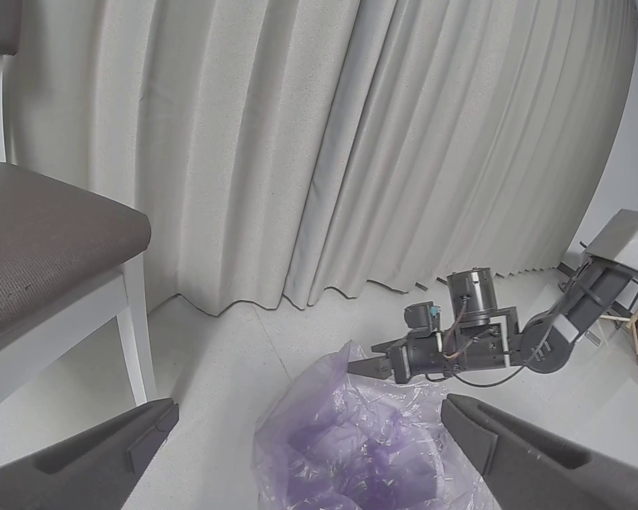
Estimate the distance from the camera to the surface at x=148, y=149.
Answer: 0.482 m
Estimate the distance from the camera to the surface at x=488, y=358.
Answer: 0.294 m
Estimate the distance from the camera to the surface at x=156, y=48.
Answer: 0.390 m
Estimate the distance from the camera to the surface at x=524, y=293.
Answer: 1.645 m
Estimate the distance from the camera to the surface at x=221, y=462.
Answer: 0.428 m
